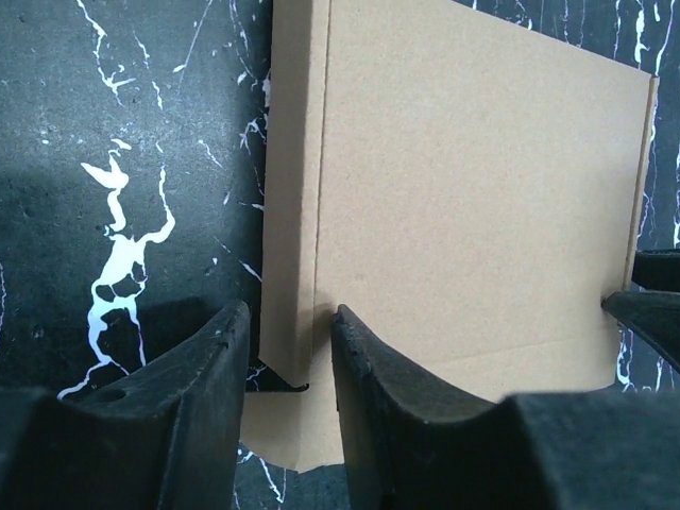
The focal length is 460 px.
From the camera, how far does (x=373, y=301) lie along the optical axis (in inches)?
6.24

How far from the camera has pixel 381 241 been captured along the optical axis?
0.517ft

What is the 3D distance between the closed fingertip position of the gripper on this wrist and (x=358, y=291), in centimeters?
2.5

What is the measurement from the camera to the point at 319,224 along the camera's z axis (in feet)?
0.469

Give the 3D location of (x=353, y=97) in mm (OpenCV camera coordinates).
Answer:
(4, -49, 145)

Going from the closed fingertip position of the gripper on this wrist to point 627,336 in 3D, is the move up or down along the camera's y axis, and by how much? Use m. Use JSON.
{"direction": "down", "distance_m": 0.037}

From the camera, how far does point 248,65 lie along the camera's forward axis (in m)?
0.155

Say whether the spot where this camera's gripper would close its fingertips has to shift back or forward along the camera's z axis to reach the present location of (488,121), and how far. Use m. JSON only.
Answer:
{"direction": "forward", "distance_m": 0.032}

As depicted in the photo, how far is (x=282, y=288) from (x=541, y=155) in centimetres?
12.6

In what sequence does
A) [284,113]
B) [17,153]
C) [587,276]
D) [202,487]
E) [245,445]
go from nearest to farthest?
[202,487]
[17,153]
[284,113]
[245,445]
[587,276]

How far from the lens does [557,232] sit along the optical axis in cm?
21.4

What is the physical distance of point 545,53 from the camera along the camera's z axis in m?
0.196

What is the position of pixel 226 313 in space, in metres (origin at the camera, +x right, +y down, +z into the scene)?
(-0.033, 0.017, 0.130)

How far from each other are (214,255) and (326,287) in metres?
0.042

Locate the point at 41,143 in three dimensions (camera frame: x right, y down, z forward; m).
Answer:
(-0.085, -0.032, 0.123)

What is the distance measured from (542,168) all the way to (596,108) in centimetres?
4.7

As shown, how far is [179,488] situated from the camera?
60 mm

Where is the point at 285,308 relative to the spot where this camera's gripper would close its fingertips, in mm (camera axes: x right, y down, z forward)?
(-1, -2, 0)

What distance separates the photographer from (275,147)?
0.153 metres

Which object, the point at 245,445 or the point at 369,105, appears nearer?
the point at 369,105

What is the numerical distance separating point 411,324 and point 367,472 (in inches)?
3.78

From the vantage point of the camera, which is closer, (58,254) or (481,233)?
(58,254)

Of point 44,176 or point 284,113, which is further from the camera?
point 284,113

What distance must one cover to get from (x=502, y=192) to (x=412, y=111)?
0.056m

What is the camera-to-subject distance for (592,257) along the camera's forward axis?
23.4 centimetres

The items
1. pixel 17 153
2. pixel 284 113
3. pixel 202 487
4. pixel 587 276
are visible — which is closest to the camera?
pixel 202 487

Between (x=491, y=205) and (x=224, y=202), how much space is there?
10.4 centimetres
